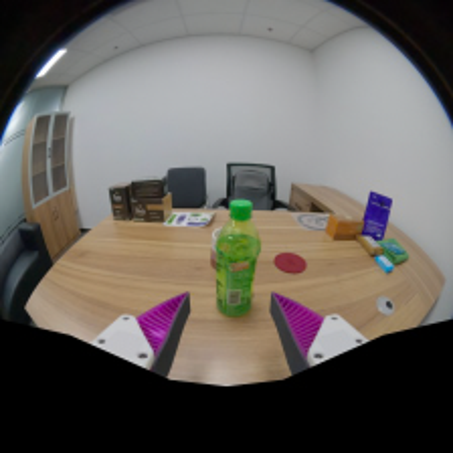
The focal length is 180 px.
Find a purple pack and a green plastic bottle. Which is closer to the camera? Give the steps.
Purple pack: at (377, 215), depth ≈ 50.8 cm
Green plastic bottle: at (237, 245), depth ≈ 22.7 cm
Comparison: 22.7 < 50.8
Closer to the camera: green plastic bottle
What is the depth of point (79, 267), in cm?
35.5
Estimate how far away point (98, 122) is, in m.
1.383
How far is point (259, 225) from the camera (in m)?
0.649
